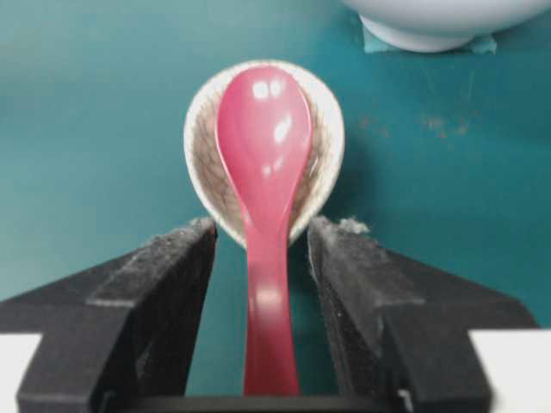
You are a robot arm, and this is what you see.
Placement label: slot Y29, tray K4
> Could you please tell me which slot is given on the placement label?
Y29
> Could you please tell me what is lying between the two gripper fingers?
The handle of a pink-red spoon
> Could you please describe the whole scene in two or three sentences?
A pink-red spoon rests across a small, pale dish with a speckled pattern on a teal surface. Dark gripper fingers reach in from the bottom on either side of the spoon's handle. Part of a rounded white object is visible at the top right.
> Can you tell me whether the point at x=192, y=60 or the pink-red spoon at x=266, y=171 is closer to the camera?
That would be the pink-red spoon at x=266, y=171.
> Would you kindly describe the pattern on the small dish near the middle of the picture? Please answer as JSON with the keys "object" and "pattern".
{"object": "small dish", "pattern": "speckled"}
